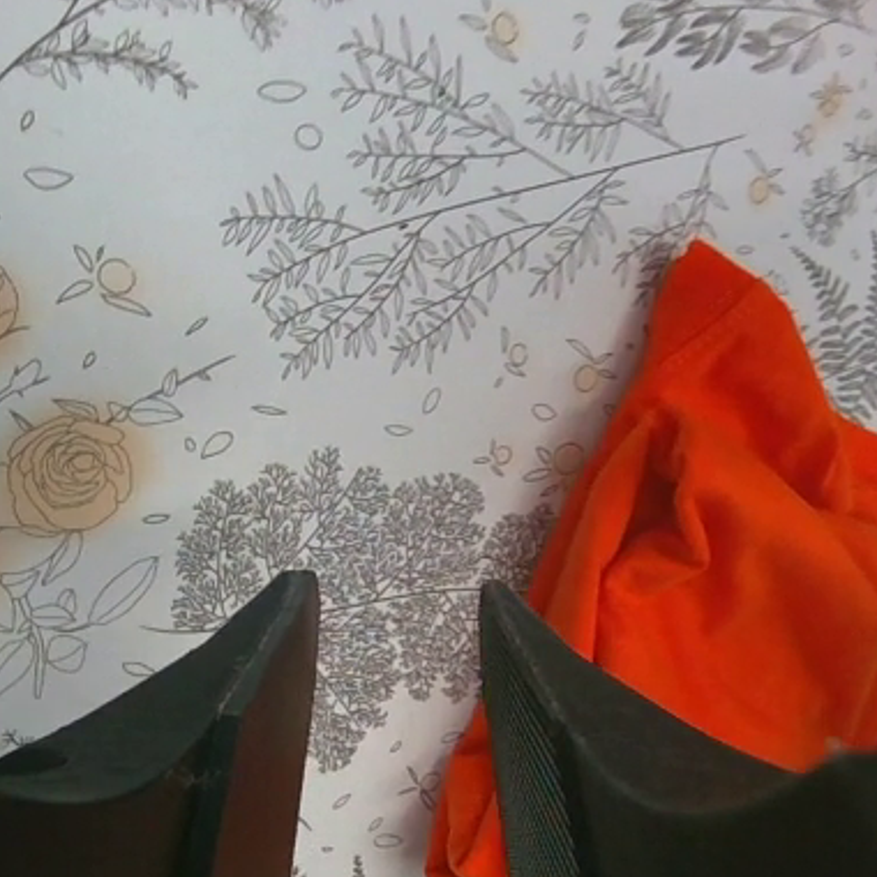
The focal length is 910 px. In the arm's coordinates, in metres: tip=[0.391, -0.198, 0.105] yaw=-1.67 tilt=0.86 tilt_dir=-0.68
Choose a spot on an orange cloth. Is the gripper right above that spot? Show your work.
Orange cloth: at (769, 564)
Spot straight below the gripper: (214, 506)
Offset right in the picture ≈ 0.147 m
Offset up in the picture ≈ -0.025 m
Picture right, in the arm's axes = (cos(yaw), sin(yaw)) = (cos(-1.67), sin(-1.67)) = (-0.099, -0.995)
Picture up, in the arm's axes = (-sin(yaw), cos(yaw)) = (0.995, -0.099)
Move = offset right * picture right + offset up * picture up = 0.147 * (-0.099, -0.995) + (-0.025) * (0.995, -0.099) = (-0.039, -0.144) m
Goal = tip + move = (0.391, -0.198) + (-0.039, -0.144) = (0.352, -0.342) m
Distance to move = sqrt((-0.039)^2 + (-0.144)^2) = 0.149 m
Lined up (within 0.02 m)? 0.149 >= 0.02, so no
